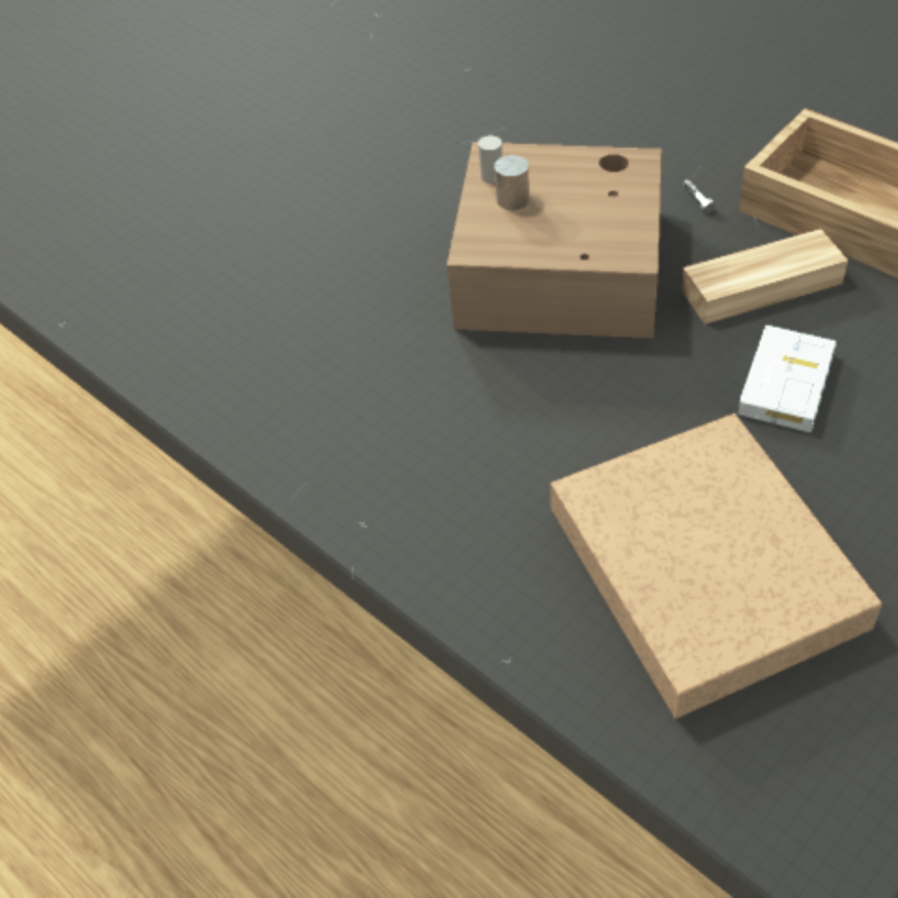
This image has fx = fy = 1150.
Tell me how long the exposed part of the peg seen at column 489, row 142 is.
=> about 1.0 inches
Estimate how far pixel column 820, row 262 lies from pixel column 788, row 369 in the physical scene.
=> about 3.7 inches
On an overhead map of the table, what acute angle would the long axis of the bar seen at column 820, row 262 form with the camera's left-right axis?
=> about 18°
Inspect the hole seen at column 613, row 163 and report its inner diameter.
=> about 0.8 inches
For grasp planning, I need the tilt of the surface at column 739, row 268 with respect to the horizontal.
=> about 0°
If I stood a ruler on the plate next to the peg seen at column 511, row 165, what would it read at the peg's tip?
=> about 1.0 inches
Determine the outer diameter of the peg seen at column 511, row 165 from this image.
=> about 0.8 inches
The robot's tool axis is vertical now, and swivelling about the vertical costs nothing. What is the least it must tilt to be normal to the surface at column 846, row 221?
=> about 90°
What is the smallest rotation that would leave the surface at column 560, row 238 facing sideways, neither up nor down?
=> about 90°
